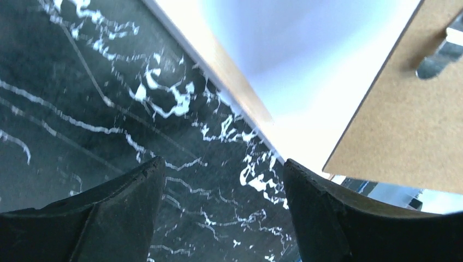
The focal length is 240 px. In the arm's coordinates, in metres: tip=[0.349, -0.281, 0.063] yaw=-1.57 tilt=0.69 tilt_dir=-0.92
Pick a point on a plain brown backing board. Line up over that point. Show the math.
Plain brown backing board: pixel (399, 147)
Spot straight below the gripper: (192, 133)
Offset right in the picture ≈ 0.042 m
Offset up in the picture ≈ 0.034 m, ignoring height (the point only appears below the landing spot because of the viewpoint)
Picture right, in the arm's axes = (cos(yaw), sin(yaw)) = (cos(-1.57), sin(-1.57)) = (0.001, -1.000)
Picture up, in the arm's axes = (-sin(yaw), cos(yaw)) = (1.000, 0.001)
Move = offset right × picture right + offset up × picture up = 0.042 × (0.001, -1.000) + 0.034 × (1.000, 0.001) = (0.034, -0.042) m
New position = tip + move = (0.349, -0.281) + (0.034, -0.042) = (0.383, -0.323) m
Distance to move = √(0.034² + (-0.042)²) = 0.054 m
Lined up to begin with (within 0.02 m)? 0.054 ≥ 0.02, so no
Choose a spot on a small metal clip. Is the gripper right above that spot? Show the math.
Small metal clip: pixel (447, 54)
Spot straight below the gripper: (192, 133)
Offset right in the picture ≈ 0.024 m
Offset up in the picture ≈ 0.075 m
Picture right, in the arm's axes = (cos(yaw), sin(yaw)) = (cos(-1.57), sin(-1.57)) = (0.001, -1.000)
Picture up, in the arm's axes = (-sin(yaw), cos(yaw)) = (1.000, 0.001)
Move = offset right × picture right + offset up × picture up = 0.024 × (0.001, -1.000) + 0.075 × (1.000, 0.001) = (0.075, -0.024) m
New position = tip + move = (0.349, -0.281) + (0.075, -0.024) = (0.424, -0.305) m
Distance to move = √(0.075² + (-0.024)²) = 0.079 m
Lined up (within 0.02 m)? 0.079 ≥ 0.02, so no
